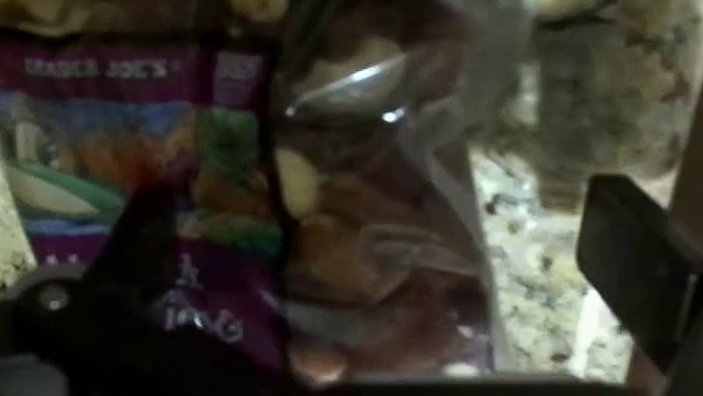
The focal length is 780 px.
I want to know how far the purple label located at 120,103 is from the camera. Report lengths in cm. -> 15.2 cm
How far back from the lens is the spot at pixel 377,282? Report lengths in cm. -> 15.7 cm
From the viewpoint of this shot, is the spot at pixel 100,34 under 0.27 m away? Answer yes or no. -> yes
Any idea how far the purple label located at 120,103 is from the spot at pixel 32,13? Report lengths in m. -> 0.027 m
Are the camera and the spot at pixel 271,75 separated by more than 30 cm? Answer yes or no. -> no
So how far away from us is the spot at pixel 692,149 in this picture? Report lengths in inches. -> 30.6 in
